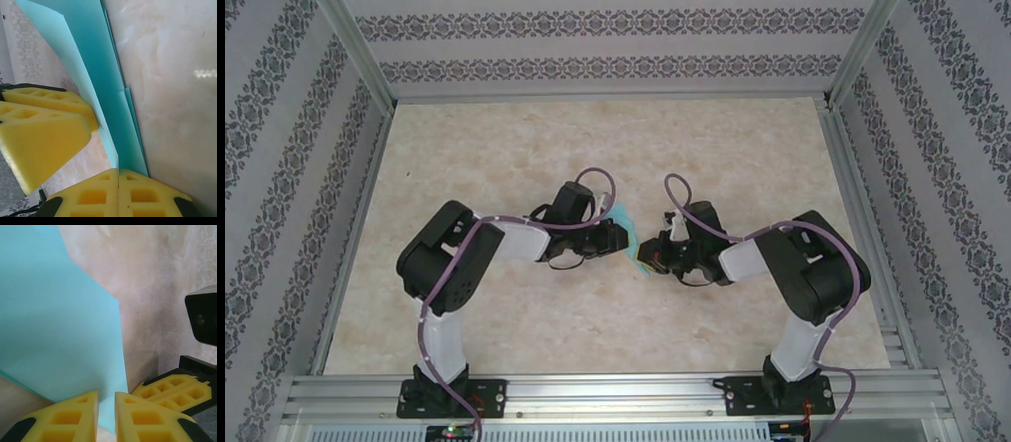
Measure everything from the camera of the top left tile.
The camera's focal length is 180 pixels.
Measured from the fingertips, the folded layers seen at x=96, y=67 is 2.2 inches away.
